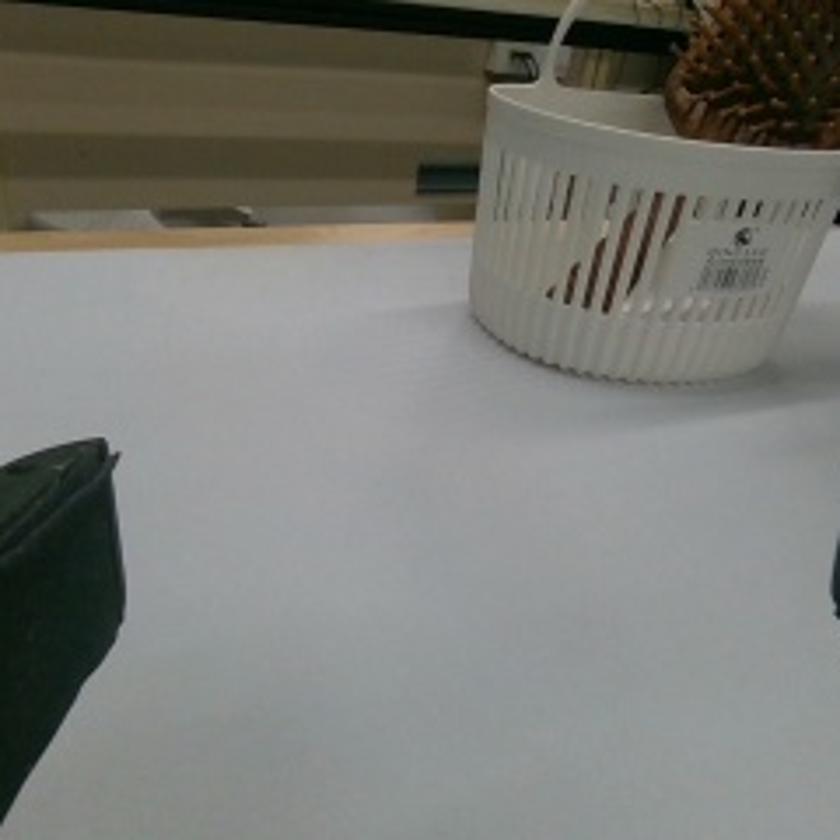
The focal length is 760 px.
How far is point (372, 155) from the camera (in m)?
1.517
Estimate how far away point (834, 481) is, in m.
0.274
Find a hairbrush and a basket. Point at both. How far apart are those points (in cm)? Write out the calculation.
Hairbrush: pixel (789, 71), depth ≈ 30.5 cm
Basket: pixel (649, 232), depth ≈ 28.4 cm
Gap in the image plane ≈ 9.5 cm
Depth gap = 30.5 - 28.4 = 2.1 cm
Distance = sqrt(gap in the image plane^2 + depth gap^2) = sqrt(9.5^2 + 2.1^2) = 9.7 cm
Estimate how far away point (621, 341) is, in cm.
30.9
